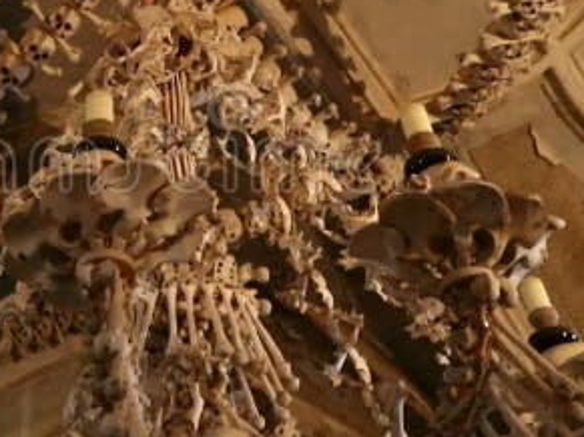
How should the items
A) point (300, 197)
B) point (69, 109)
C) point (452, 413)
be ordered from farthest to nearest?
point (69, 109)
point (300, 197)
point (452, 413)

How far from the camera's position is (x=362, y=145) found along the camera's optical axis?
404 centimetres

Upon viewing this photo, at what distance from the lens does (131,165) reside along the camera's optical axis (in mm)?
2600

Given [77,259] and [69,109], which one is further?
[69,109]

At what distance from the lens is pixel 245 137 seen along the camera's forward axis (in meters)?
3.90

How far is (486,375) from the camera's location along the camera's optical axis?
2.47m

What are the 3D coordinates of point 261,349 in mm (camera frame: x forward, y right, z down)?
(3453, -64, 274)

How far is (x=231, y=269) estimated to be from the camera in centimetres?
361

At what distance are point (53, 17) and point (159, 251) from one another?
1.29 meters

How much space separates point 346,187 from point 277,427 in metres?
0.81

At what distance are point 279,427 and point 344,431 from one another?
2193 mm

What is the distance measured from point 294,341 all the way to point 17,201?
2.31 metres

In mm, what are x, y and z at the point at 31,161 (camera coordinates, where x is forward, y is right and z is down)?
(4766, -763, -166)

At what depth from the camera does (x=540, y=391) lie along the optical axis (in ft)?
8.51

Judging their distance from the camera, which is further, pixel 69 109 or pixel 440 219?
pixel 69 109

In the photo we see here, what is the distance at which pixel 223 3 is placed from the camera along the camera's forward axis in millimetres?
4095

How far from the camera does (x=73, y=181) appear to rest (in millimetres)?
2558

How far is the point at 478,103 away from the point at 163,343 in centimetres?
123

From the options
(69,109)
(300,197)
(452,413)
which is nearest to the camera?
(452,413)

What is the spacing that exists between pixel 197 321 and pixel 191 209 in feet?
2.55

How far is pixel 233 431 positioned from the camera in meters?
3.11

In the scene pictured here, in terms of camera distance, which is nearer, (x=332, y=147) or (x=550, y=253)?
(x=332, y=147)

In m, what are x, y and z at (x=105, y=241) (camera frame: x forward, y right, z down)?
(2.59, -0.29, 0.04)
